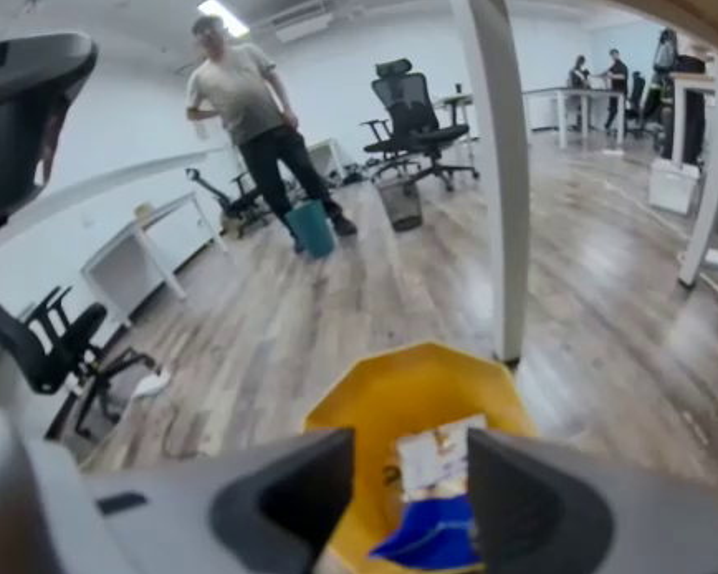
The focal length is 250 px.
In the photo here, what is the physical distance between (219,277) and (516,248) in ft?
7.219

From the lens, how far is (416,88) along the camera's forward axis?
6.006ft

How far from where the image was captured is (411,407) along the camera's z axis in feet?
0.997

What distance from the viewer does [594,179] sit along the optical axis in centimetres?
117.4

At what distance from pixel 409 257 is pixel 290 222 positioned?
733 millimetres

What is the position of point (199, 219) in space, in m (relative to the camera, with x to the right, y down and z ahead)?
(-2.572, -1.099, 3.729)

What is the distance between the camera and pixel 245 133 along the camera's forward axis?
1326mm

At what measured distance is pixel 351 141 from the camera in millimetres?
4461

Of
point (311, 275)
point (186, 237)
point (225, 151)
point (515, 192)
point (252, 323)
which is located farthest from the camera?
point (225, 151)

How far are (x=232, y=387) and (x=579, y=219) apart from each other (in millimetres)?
1586

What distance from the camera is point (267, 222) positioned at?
3327 millimetres

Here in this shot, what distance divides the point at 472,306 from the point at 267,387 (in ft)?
2.222

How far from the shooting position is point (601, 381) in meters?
0.337

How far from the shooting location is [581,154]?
5.920 feet

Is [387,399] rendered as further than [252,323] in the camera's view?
No

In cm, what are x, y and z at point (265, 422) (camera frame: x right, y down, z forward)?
(-26.7, 36.3, 61.7)

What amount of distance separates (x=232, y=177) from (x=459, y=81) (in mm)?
4768

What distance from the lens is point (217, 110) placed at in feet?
4.335

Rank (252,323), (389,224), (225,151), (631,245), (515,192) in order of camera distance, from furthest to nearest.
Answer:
(225,151), (389,224), (252,323), (631,245), (515,192)

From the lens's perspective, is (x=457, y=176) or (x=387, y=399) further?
(x=457, y=176)

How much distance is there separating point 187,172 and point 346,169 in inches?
106.92

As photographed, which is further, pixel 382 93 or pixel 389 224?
pixel 382 93

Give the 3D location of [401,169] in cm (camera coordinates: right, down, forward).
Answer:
(54.8, -165.4, 329.4)
